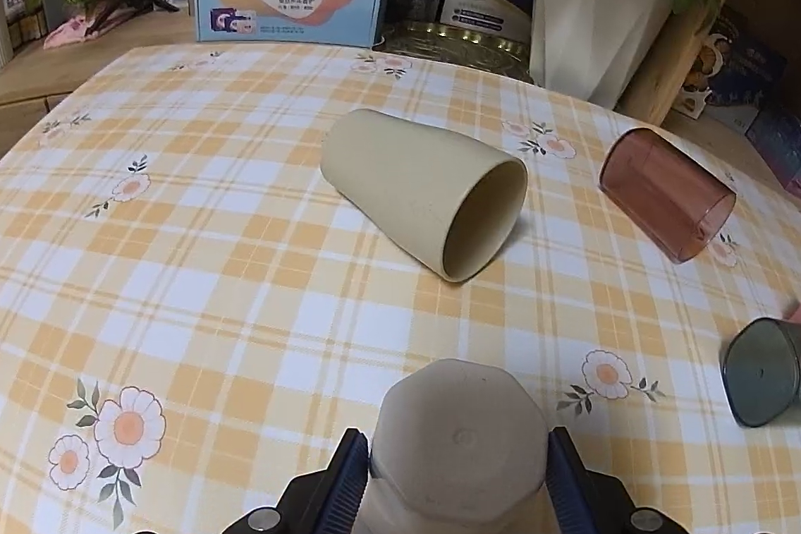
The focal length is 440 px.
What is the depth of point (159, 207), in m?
0.223
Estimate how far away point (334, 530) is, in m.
0.081
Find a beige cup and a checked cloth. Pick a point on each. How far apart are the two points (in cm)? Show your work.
Beige cup: pixel (457, 462), depth ≈ 10.4 cm
Checked cloth: pixel (210, 294), depth ≈ 19.8 cm
Offset across the image ≈ 13.5 cm
Depth offset = 19.8 − 10.4 = 9.4 cm
Straight-line distance = √(offset across the image² + depth offset²) = √(13.5² + 9.4²) = 16.5 cm
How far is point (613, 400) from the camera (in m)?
0.215
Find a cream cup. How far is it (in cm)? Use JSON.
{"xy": [426, 195], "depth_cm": 19.0}
